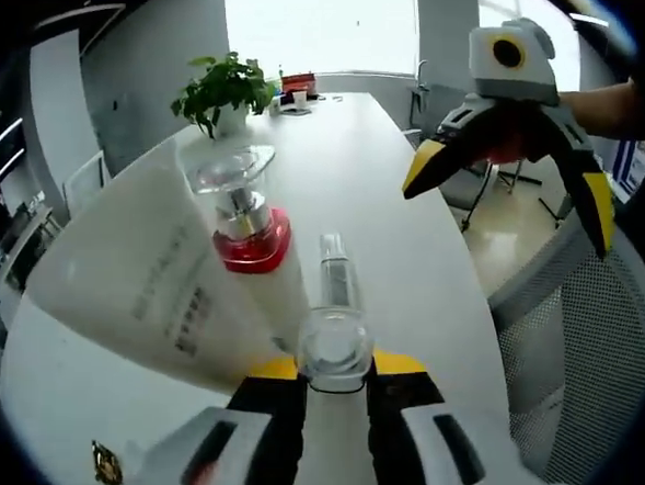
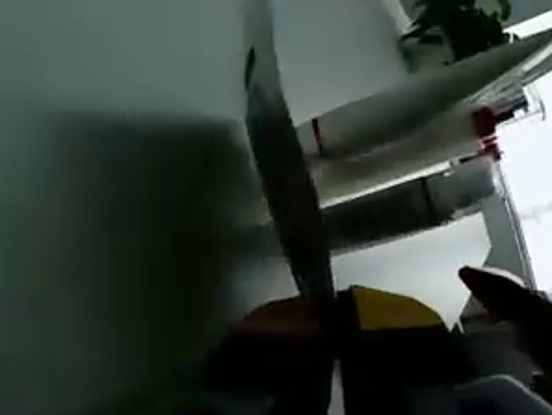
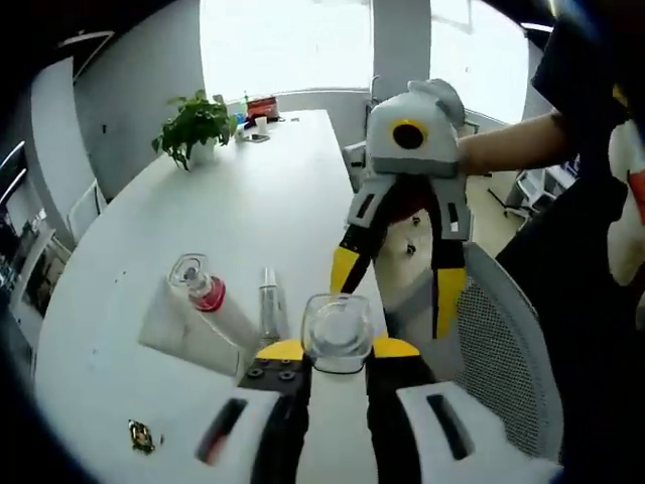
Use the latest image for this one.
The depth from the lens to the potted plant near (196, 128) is 62 centimeters.
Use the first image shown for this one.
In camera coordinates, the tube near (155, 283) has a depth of 5 centimeters.
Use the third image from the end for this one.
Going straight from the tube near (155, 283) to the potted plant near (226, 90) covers 80 centimeters.
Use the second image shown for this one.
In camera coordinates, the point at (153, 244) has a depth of 15 centimeters.
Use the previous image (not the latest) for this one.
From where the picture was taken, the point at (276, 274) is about 21 centimeters away.
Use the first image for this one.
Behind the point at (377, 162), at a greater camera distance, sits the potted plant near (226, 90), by 13 centimeters.
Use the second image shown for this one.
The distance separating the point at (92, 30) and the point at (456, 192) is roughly 19 centimeters.
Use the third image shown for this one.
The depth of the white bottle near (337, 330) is 8 centimeters.
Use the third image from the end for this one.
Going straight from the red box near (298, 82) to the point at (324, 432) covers 159 centimeters.
